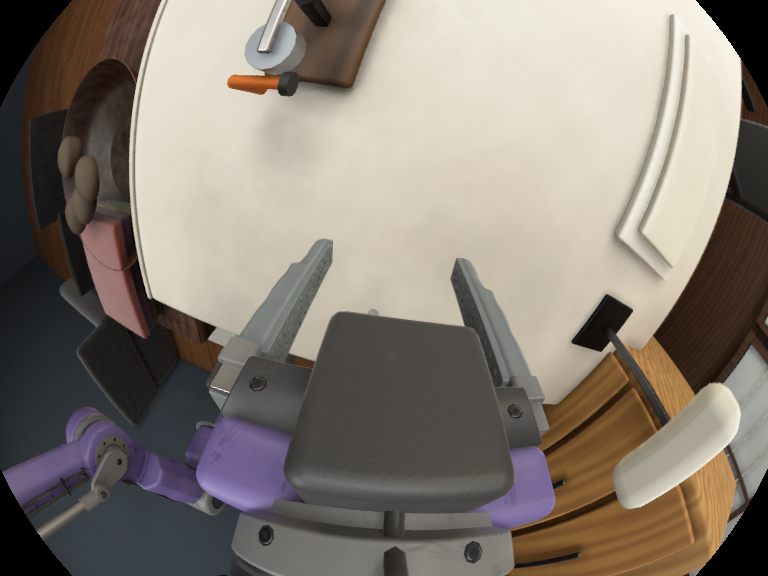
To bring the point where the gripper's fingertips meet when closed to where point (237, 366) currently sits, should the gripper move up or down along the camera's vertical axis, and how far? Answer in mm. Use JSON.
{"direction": "down", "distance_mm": 43}

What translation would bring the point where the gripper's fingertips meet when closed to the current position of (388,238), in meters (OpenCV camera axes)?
(-0.001, -0.044, 0.151)

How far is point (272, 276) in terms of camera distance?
0.36 metres

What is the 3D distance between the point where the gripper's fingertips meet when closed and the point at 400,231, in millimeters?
154

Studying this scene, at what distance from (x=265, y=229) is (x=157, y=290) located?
0.34 metres

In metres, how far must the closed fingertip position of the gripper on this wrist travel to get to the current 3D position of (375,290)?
0.20

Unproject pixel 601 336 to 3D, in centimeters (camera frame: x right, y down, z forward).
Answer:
(43.8, 9.8, 37.7)

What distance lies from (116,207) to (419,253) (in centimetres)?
82.6

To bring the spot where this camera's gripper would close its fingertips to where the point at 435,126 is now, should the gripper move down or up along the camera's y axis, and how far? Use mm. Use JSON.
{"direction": "up", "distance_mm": 160}

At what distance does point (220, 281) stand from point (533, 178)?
490 millimetres

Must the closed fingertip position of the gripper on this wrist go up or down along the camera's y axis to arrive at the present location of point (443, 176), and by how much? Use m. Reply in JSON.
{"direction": "up", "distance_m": 0.110}

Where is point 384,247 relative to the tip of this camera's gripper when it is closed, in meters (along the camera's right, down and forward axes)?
(-0.006, -0.033, 0.158)

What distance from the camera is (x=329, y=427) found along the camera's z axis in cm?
3.0

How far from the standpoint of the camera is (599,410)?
39.6 cm

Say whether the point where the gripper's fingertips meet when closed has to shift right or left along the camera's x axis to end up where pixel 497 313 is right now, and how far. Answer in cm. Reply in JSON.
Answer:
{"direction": "right", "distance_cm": 4.7}

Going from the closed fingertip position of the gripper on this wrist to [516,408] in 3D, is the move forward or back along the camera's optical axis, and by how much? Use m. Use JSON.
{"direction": "back", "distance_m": 0.110}

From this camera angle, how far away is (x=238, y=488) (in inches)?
1.29

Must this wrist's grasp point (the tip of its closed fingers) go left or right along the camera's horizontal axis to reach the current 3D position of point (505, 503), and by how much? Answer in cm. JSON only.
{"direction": "right", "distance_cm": 1.9}

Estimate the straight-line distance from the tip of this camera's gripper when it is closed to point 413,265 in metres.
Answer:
0.17

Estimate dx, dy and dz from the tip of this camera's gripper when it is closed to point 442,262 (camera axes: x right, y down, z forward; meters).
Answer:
(0.071, -0.015, 0.164)
